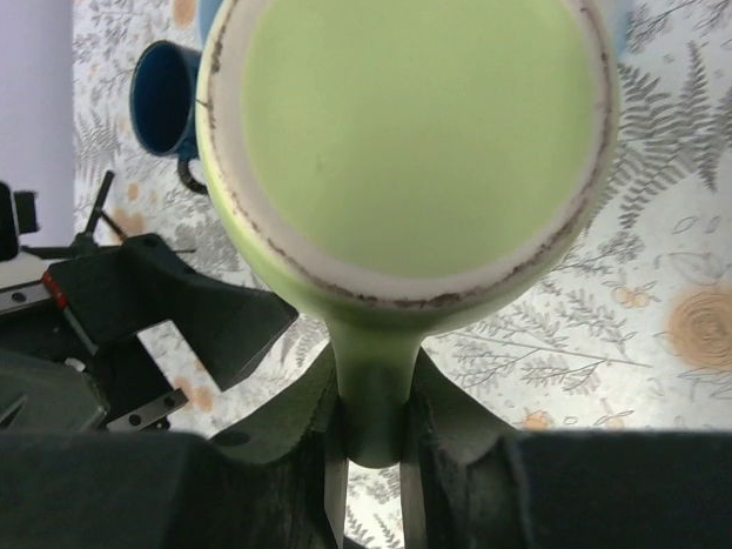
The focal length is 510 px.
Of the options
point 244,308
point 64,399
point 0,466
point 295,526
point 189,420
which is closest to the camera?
point 0,466

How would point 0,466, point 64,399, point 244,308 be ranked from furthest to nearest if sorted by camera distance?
point 244,308
point 64,399
point 0,466

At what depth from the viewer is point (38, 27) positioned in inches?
26.67

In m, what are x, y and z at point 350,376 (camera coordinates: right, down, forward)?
(-0.003, 0.019, 0.097)

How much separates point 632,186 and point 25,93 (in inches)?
29.29

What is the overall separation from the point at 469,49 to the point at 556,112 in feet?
0.049

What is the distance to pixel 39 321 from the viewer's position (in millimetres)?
243

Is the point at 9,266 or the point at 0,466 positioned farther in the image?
the point at 9,266

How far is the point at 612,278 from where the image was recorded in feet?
0.952

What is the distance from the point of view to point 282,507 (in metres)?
0.052

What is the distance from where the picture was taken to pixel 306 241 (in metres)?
0.069

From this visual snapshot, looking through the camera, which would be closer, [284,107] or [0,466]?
[0,466]

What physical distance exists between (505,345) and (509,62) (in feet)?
0.928

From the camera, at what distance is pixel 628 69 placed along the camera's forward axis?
0.278 metres

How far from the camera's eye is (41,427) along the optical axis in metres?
0.164

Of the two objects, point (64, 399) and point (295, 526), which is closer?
point (295, 526)

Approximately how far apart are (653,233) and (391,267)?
0.259 m

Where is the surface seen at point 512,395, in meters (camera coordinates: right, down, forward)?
(0.097, 0.080, 0.333)

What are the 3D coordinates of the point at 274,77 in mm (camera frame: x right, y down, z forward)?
(-12, -27, 70)

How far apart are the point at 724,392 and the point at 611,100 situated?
0.259 meters

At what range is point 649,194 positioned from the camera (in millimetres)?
276

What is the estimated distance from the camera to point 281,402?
0.300ft
